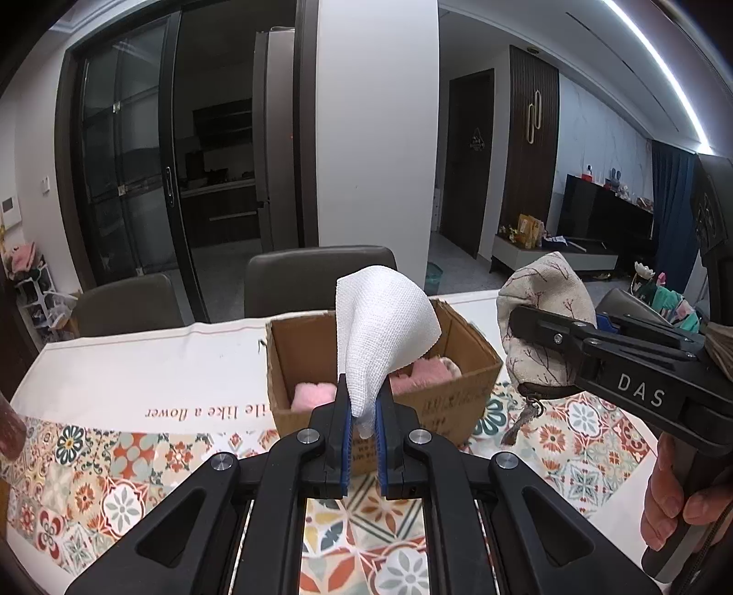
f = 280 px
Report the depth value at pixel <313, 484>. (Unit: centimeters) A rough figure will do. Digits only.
6
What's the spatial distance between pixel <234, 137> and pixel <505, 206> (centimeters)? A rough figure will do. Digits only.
304
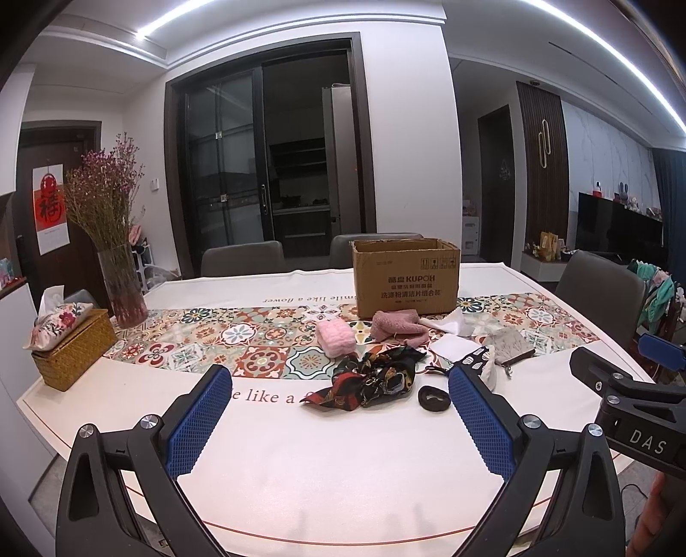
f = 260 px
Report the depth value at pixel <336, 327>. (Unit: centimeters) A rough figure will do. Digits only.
48
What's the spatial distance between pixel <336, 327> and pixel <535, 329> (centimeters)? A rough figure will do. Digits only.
44
